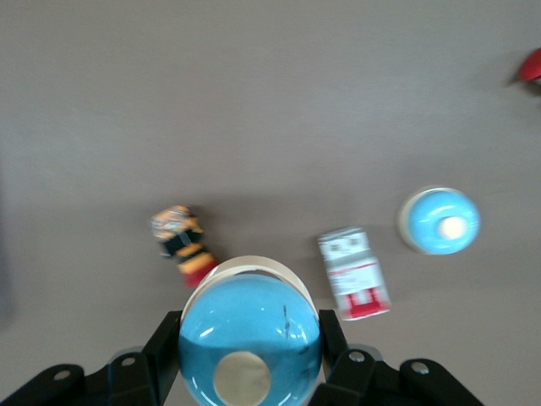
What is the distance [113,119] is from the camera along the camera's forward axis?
0.328 metres

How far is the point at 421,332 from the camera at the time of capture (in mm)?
332

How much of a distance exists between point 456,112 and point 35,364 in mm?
525

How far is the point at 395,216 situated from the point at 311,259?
9.2cm

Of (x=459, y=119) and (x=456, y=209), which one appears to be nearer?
(x=456, y=209)

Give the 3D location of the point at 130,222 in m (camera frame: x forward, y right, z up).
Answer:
(0.341, -0.148, -0.019)

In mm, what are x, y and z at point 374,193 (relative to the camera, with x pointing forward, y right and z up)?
(318, 99, 11)

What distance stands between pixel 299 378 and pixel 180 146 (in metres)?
0.260

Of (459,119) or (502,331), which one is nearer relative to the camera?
(459,119)

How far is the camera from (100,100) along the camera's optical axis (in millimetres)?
327

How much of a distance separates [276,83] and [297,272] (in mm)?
188

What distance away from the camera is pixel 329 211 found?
0.324 m

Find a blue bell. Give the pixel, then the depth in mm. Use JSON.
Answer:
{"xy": [249, 321], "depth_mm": 119}

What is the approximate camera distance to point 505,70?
0.292 m

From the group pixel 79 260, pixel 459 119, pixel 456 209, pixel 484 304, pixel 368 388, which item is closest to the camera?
pixel 368 388

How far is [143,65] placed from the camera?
12.54 inches

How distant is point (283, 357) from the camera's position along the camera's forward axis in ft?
0.387

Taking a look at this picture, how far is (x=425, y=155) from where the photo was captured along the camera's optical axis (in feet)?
1.014
